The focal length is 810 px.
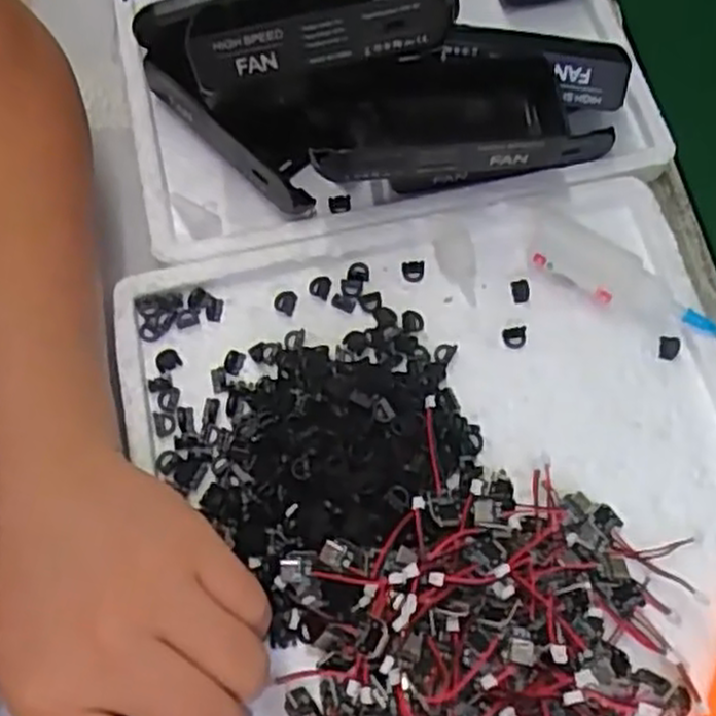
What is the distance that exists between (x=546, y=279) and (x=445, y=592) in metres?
0.147

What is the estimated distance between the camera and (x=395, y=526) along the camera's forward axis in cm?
31.6

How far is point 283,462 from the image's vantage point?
12.92 inches

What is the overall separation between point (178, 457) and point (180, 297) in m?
0.071

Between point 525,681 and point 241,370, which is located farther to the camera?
point 241,370

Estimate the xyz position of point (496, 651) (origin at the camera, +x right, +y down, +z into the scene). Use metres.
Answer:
(0.049, 0.104, 0.296)

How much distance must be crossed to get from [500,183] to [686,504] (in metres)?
0.162

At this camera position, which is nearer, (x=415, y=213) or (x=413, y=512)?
(x=413, y=512)

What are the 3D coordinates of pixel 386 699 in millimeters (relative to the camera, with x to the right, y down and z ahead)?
(10, 117, 288)

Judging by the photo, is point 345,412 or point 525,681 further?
point 345,412

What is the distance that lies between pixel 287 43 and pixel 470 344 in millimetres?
148

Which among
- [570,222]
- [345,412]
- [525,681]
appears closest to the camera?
[525,681]

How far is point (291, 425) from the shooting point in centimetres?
33.1

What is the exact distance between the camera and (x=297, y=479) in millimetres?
324

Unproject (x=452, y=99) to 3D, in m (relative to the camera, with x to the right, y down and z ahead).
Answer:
(0.042, -0.115, 0.350)

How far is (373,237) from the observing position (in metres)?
0.365

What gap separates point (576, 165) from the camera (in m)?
0.382

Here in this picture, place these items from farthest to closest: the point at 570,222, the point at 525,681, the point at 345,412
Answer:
the point at 570,222, the point at 345,412, the point at 525,681

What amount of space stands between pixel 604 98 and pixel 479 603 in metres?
0.233

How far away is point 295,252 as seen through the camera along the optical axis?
362 mm

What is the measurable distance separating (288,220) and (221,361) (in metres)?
0.073

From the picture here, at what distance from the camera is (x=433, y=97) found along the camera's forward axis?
34.6 cm

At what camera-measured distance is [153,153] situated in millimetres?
383
